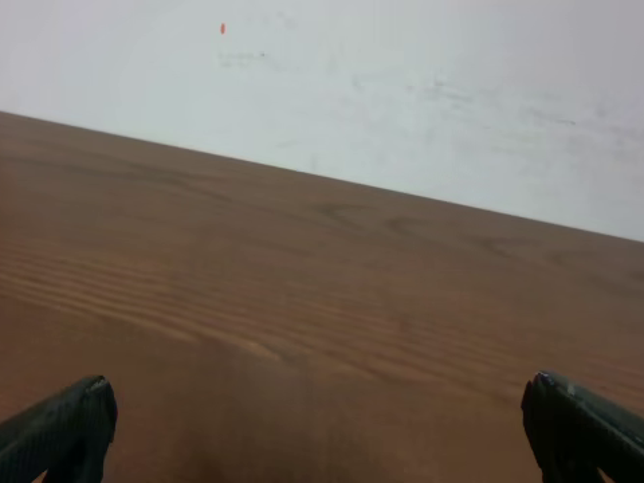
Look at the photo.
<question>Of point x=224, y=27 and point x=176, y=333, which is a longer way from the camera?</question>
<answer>point x=224, y=27</answer>
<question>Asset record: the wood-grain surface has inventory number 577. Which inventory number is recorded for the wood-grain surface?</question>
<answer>Its recorded inventory number is 577.</answer>
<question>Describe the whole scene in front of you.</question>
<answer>A brown surface with visible wood grain fills most of the view, with nothing resting on it. Behind it is a white, wall-like area with faint scuffs and a small red mark near the top. The black tips of my gripper show at the lower left and lower right.</answer>
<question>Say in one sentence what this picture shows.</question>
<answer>A bare brown wood-grain surface in front of a white, slightly marked background, with two dark gripper fingertips at the lower corners.</answer>
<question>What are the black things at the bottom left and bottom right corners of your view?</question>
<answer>My gripper's fingertips</answer>
